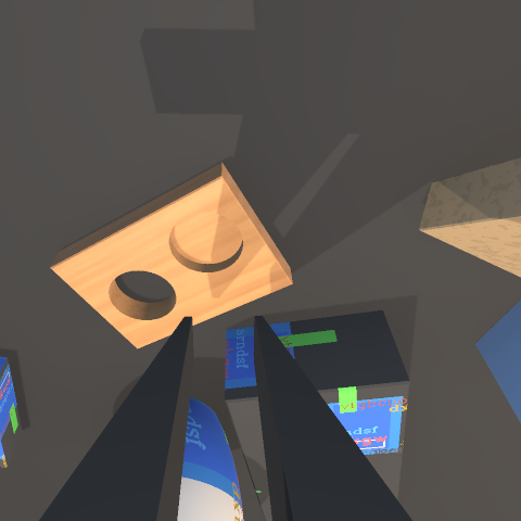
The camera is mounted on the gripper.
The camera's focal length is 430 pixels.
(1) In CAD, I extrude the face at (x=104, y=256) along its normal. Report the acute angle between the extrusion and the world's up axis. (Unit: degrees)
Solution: 0 degrees
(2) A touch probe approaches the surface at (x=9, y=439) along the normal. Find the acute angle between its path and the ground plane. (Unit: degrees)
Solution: 0 degrees
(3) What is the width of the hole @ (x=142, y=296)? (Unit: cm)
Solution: 2.6 cm
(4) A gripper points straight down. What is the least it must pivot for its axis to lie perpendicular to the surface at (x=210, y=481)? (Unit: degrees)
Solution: 85 degrees
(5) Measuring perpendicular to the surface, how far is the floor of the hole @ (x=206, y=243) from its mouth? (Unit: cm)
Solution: 0.5 cm
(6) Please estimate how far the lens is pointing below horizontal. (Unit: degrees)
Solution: 52 degrees
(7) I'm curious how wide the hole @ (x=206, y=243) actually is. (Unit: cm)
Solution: 2.6 cm
